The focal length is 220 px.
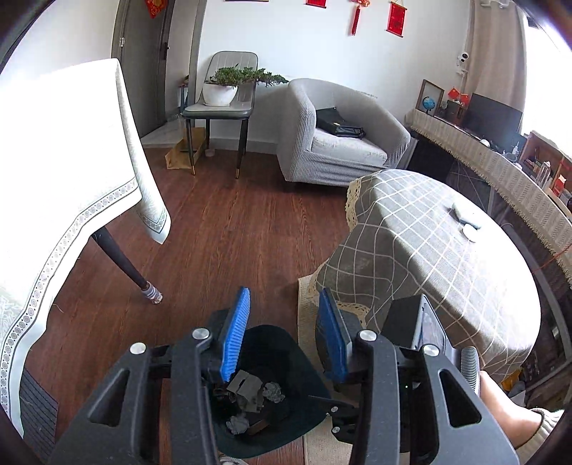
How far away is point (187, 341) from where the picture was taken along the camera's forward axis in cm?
7.2

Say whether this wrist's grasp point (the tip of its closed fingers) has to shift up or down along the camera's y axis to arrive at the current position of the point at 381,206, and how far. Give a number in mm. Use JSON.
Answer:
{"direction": "up", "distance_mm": 81}

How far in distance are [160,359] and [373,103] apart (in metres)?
1.628

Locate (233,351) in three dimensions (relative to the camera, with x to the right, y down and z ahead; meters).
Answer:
(-0.021, 0.047, 0.081)

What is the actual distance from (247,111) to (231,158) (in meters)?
0.502

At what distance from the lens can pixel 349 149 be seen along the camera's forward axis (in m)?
1.067

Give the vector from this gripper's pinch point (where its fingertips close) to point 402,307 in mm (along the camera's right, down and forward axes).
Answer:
(92, 20, 17)

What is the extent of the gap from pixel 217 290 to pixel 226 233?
0.300 metres

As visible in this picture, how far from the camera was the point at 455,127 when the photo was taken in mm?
961

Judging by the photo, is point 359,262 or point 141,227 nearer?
point 359,262

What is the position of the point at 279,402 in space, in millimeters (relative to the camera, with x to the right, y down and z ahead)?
(-14, 452, 477)

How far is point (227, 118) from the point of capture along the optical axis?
109.1 centimetres

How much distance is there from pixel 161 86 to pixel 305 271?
259.2cm

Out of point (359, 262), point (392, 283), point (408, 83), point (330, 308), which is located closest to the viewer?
point (330, 308)

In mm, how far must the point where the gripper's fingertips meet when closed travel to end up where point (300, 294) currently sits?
635

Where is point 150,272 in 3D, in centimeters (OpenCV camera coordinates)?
(-52.1, 13.6, 73.5)

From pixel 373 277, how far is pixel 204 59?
174.7 cm

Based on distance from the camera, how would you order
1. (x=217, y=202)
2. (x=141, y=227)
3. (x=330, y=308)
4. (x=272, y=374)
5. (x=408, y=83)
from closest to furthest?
(x=330, y=308) → (x=272, y=374) → (x=141, y=227) → (x=217, y=202) → (x=408, y=83)

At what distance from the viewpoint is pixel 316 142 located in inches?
40.37

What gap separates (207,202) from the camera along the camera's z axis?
3.635 ft

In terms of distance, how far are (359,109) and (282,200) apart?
85.7cm

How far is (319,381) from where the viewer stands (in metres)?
0.322

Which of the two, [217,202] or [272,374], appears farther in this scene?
[217,202]

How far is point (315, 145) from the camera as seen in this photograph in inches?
40.63

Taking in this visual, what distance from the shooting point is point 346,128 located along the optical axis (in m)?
1.170

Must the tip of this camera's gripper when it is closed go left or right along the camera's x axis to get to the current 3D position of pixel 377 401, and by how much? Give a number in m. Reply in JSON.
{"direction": "right", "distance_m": 0.026}
